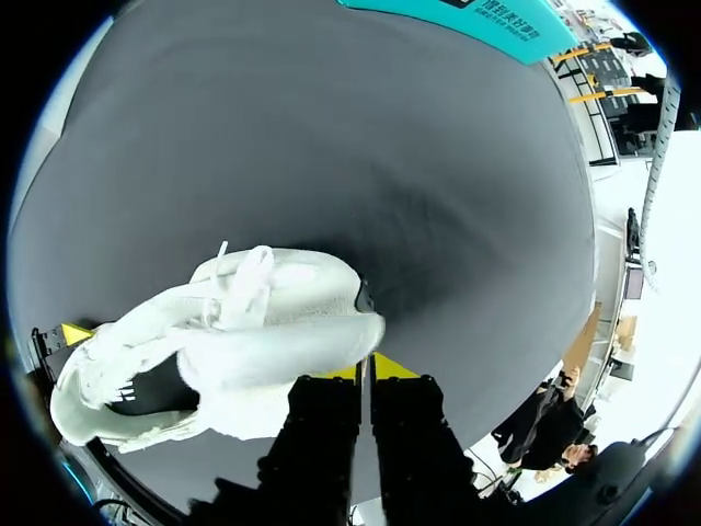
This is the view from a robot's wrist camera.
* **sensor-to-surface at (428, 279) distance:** 20.0 cm
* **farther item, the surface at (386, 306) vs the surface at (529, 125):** The surface at (529, 125)
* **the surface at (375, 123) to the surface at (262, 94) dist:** 9.7 cm
